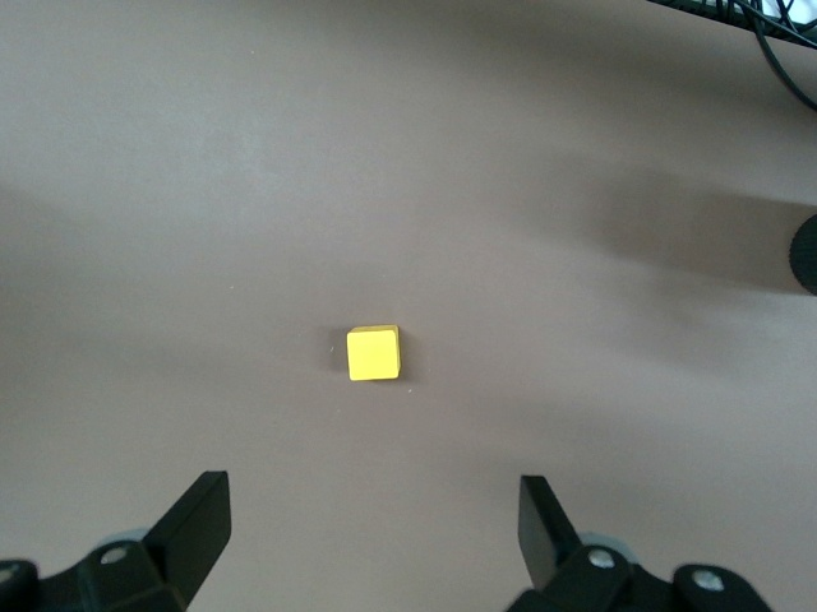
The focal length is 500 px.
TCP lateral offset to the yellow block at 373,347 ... Left: 2.5 cm.
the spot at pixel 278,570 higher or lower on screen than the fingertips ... Lower.
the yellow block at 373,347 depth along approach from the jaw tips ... 34.3 cm.
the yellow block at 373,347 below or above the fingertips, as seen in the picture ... Above.
